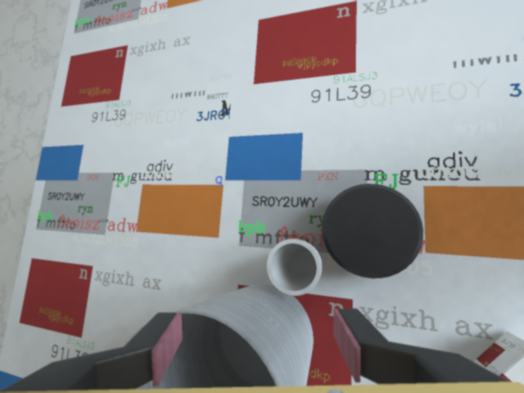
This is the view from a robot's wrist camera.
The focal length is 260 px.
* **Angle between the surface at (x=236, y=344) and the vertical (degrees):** 90
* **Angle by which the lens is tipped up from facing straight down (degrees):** 20
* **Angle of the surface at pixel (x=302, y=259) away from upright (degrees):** 90
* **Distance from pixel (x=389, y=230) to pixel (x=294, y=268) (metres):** 0.10
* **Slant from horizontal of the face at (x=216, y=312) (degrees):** 89
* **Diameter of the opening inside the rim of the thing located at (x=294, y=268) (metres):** 0.04
